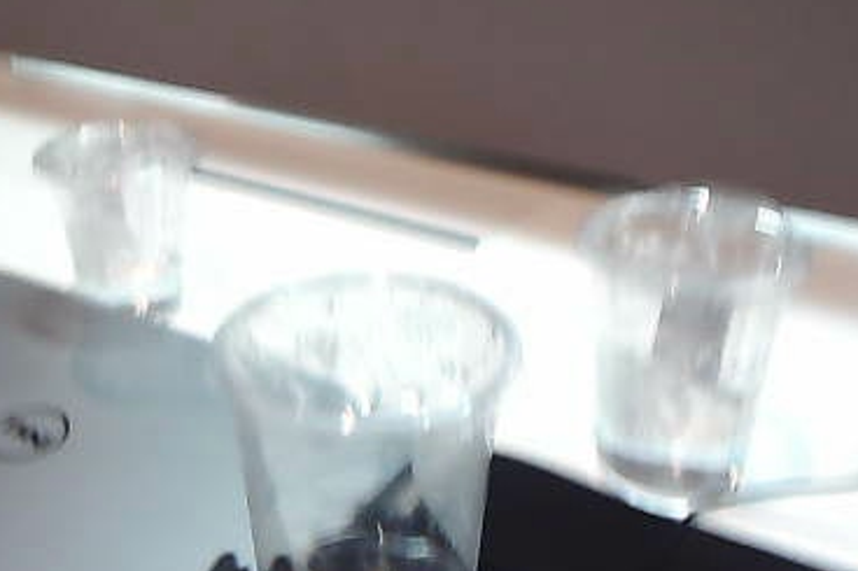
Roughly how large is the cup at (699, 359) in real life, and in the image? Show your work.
True size ~ 14.1 cm
Endpoints: (686, 188), (710, 499)
Size in pixels = sqrt((710 - 686)**2 + (499 - 188)**2) = 312 px
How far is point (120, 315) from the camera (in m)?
0.609
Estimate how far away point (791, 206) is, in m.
0.726
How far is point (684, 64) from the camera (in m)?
0.735
